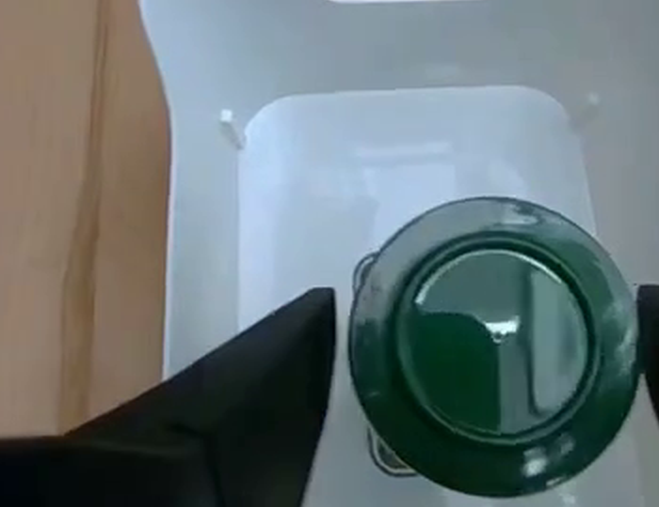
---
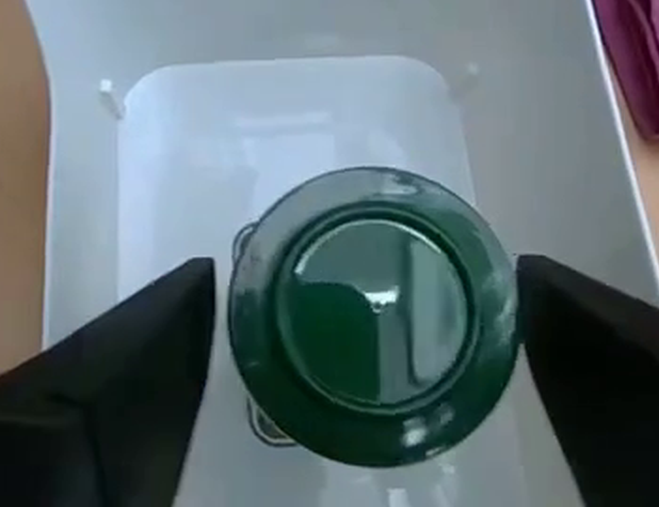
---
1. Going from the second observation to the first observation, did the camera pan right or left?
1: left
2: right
1: left
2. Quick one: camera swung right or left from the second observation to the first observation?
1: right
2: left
2: left
